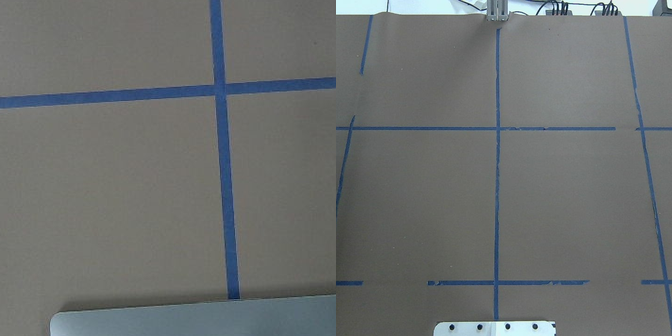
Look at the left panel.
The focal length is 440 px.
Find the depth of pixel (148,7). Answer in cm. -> 39.8 centimetres.
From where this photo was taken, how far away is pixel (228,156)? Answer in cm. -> 38.7 centimetres.
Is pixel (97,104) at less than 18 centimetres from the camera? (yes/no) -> No.
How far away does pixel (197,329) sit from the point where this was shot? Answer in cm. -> 36.8 centimetres.
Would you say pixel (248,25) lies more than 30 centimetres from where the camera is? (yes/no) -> Yes.
